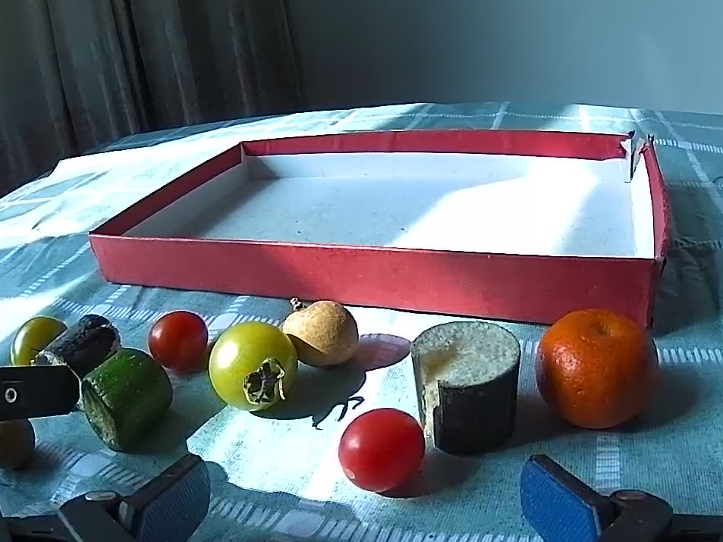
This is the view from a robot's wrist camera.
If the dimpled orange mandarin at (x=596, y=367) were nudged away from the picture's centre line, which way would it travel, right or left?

right

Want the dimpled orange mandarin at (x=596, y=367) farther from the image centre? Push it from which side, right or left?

left

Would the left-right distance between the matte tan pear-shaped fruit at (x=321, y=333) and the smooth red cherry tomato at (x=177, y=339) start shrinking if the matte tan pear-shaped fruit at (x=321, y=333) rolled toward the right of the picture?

no

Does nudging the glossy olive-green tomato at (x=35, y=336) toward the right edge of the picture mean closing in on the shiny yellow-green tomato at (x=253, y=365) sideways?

yes

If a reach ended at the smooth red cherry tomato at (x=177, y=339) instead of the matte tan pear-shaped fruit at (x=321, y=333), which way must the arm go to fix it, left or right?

right

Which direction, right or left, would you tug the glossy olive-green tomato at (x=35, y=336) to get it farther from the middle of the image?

left

